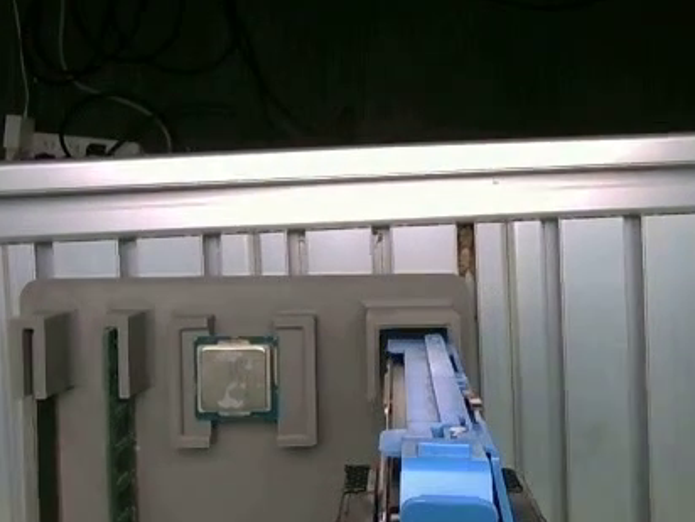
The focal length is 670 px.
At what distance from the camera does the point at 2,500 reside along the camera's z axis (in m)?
0.33

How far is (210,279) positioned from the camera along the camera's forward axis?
1.026 ft

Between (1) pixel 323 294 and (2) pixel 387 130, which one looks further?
(2) pixel 387 130

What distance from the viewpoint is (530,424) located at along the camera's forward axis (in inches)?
12.44

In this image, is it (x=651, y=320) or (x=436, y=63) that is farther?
(x=436, y=63)

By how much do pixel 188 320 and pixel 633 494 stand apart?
226mm

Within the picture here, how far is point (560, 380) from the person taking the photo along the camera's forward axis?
314mm

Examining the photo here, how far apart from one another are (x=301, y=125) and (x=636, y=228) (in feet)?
2.91

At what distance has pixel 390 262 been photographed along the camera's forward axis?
1.034 feet

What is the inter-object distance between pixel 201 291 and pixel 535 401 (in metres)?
0.17

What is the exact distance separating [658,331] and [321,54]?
928 millimetres

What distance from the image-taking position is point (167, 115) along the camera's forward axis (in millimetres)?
1154

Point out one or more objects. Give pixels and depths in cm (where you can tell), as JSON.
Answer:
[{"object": "square processor chip", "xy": [233, 377], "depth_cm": 30.1}, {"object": "grey holder", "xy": [323, 516]}, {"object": "memory stick", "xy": [122, 456], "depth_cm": 30.4}, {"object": "ribbed metal counter", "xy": [668, 380], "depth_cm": 31.1}, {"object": "disk", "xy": [429, 389], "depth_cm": 19.3}]

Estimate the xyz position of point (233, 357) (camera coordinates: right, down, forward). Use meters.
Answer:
(-0.050, 0.042, 0.300)

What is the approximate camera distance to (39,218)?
0.32 metres

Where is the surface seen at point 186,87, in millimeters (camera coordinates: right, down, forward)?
(-273, -297, 1149)

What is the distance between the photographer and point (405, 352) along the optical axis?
0.24 metres

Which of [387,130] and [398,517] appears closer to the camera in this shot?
[398,517]
